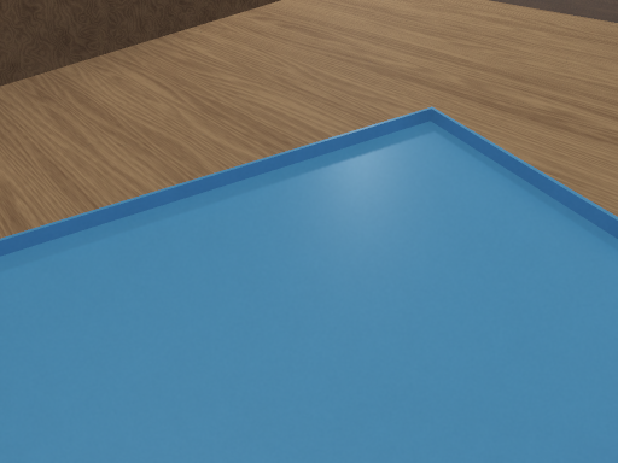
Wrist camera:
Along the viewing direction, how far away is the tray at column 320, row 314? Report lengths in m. 0.211 m.
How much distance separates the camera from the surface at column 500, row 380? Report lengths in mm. 181 mm.
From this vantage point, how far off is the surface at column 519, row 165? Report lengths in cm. 27.5 cm.
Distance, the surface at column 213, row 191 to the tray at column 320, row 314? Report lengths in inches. 4.5 in.
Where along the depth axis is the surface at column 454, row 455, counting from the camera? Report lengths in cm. 16.1 cm.
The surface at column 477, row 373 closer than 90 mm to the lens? No.
